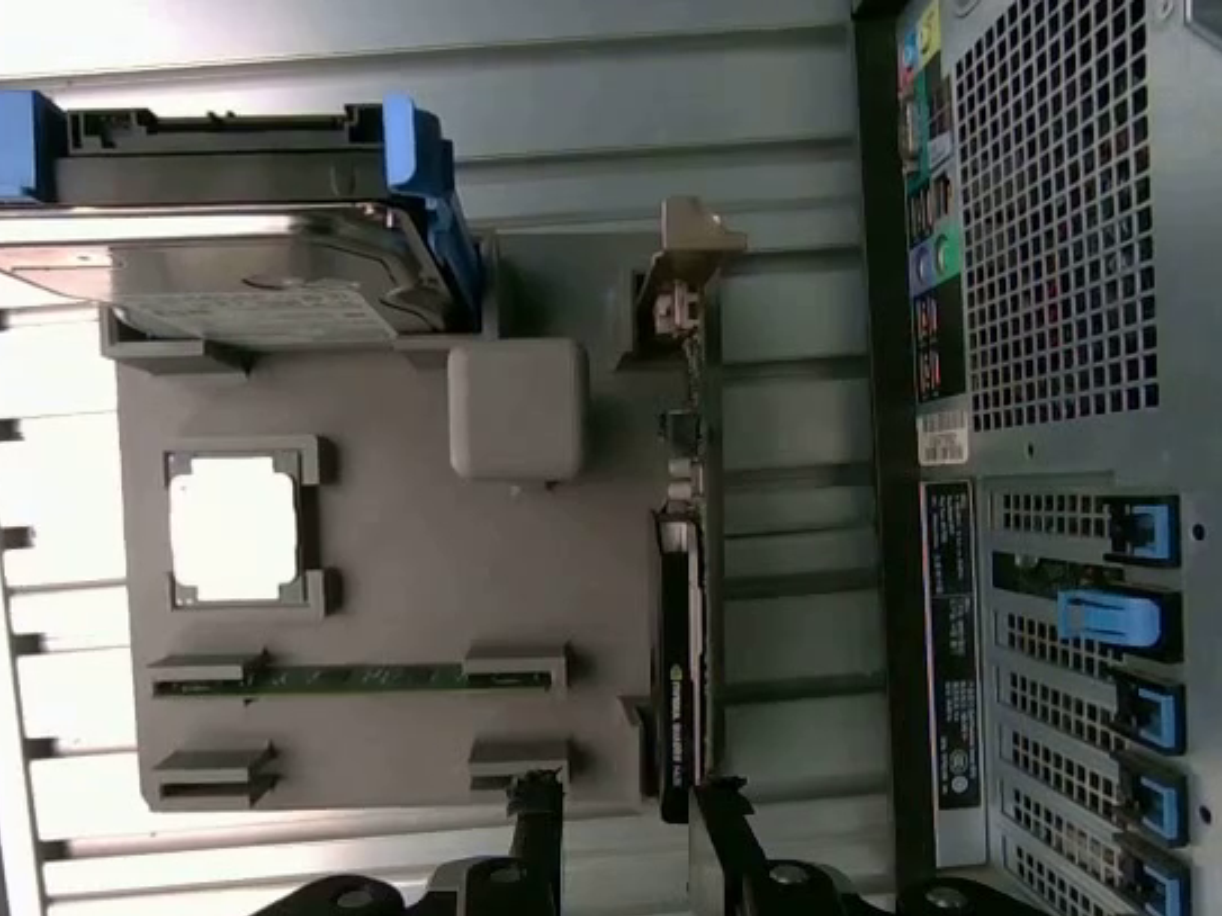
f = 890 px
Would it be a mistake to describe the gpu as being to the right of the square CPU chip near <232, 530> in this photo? no
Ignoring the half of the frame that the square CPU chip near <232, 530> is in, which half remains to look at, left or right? right
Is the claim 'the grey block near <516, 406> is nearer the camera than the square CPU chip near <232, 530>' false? no
